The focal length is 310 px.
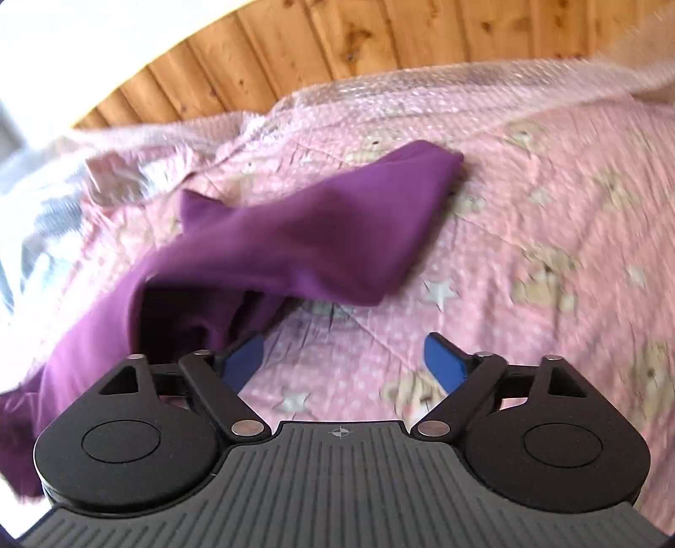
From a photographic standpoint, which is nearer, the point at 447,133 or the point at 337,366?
the point at 337,366

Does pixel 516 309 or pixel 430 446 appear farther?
pixel 516 309

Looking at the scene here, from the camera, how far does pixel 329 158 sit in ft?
1.212

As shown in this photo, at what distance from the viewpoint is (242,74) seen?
33.6 cm

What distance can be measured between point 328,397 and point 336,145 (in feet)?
0.964

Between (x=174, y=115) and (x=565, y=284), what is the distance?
553 mm

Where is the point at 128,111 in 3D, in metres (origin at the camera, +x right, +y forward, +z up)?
(-0.373, 0.384, 0.289)

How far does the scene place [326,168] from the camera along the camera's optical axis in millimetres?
365

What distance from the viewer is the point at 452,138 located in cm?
31.5

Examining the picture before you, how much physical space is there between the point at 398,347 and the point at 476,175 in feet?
0.648

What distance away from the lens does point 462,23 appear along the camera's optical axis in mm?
239

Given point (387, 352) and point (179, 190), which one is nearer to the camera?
point (387, 352)

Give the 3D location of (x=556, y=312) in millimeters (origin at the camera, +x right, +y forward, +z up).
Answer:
(156, 192, -25)

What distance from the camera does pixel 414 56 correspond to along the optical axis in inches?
11.35

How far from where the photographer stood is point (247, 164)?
0.420 meters

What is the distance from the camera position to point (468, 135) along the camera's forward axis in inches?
12.09

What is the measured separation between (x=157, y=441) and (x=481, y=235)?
10.42 inches
